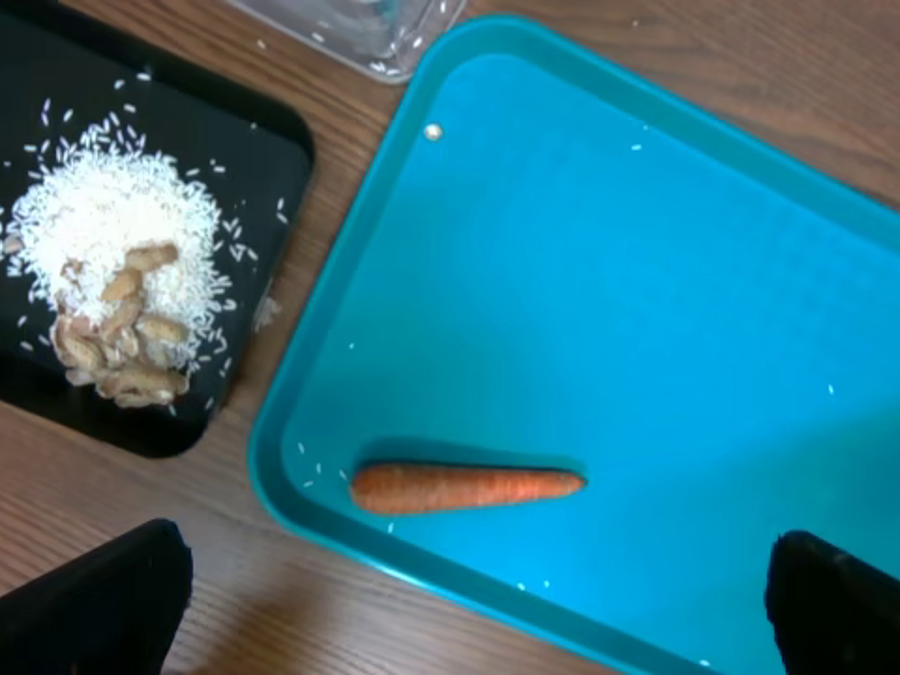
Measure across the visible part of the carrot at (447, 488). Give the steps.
Real span ≈ 12.6 cm
Edges: (351, 488), (580, 488)
Span in pixels = 580 − 351 = 229 px
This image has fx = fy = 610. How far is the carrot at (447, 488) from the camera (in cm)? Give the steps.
Depth = focal length × real span ÷ span in pixels = 610 × 12.6 ÷ 229 = 33.6 cm
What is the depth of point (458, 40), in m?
0.319
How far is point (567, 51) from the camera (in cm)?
32.3
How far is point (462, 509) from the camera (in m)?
0.335
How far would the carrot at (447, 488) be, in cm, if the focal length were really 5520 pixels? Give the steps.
Depth = focal length × real span ÷ span in pixels = 5520 × 12.6 ÷ 229 = 303.7 cm
